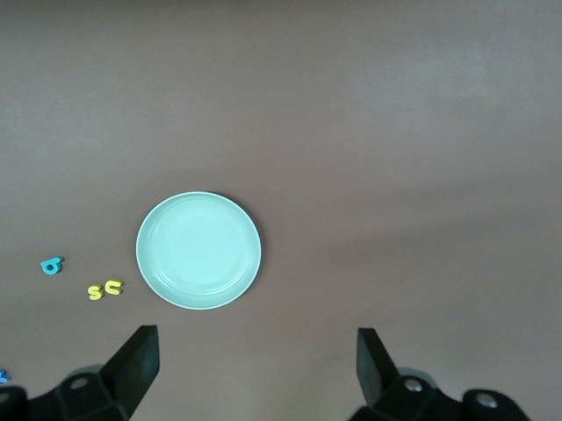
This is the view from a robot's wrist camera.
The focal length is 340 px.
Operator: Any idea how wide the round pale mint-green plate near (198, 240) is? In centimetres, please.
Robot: My estimate is 19.7 cm.
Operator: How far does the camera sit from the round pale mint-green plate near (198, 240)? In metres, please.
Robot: The round pale mint-green plate near (198, 240) sits about 0.564 m away.
